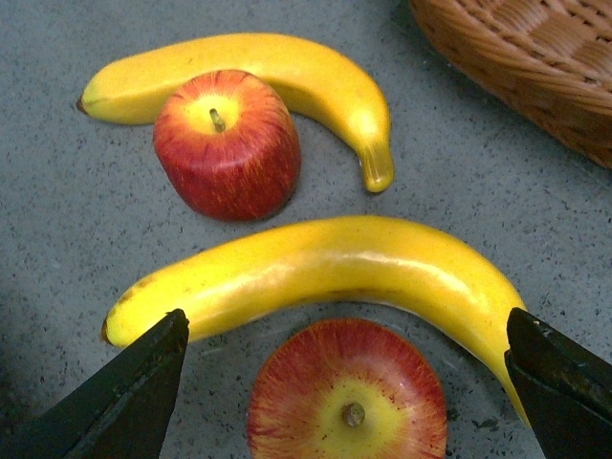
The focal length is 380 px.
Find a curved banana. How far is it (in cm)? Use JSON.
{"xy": [400, 263], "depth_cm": 16.0}
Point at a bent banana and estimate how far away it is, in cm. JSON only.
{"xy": [319, 83], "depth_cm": 20.8}
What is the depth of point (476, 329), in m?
0.15
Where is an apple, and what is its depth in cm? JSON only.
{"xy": [347, 389], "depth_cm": 12.2}
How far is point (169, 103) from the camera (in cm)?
16.9
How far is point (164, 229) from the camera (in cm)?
21.1
